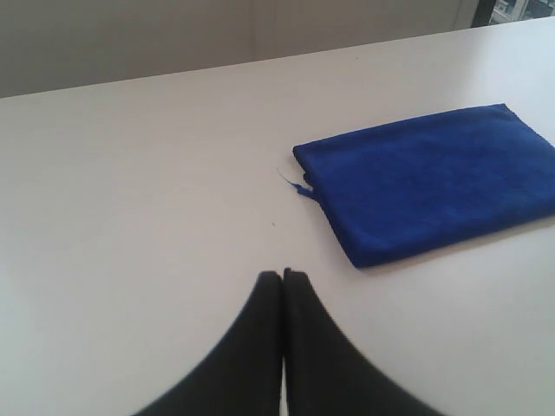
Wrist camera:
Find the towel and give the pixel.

x=434, y=178

